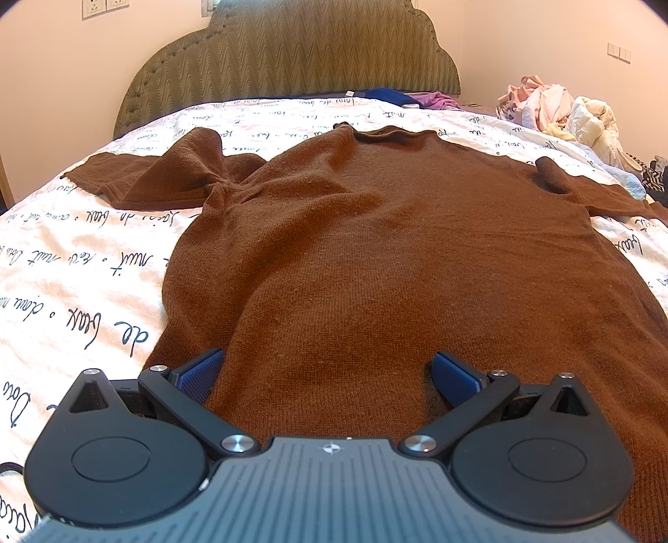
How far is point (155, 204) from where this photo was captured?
24.4 cm

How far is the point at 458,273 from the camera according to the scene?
0.177 m

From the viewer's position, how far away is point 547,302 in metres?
0.160

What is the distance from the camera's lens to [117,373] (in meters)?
0.122

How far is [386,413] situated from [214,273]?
0.405 ft

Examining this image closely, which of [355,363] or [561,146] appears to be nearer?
[355,363]

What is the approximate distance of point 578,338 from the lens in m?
0.139

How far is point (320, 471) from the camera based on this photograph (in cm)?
5.4

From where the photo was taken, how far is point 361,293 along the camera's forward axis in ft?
0.527

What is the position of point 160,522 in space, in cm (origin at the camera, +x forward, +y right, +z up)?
(3.6, -3.0, -4.3)

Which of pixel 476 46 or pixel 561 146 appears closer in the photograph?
pixel 561 146

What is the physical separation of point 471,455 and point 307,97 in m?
1.355

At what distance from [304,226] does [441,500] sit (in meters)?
0.172

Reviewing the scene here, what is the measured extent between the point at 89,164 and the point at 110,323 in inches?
13.74

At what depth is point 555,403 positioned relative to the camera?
0.071 metres

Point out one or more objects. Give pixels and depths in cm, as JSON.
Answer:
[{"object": "sweater", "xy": [376, 251], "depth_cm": 18.6}]

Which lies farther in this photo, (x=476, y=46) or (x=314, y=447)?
(x=476, y=46)

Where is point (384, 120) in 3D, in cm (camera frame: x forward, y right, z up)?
(48.9, 9.7, 28.1)
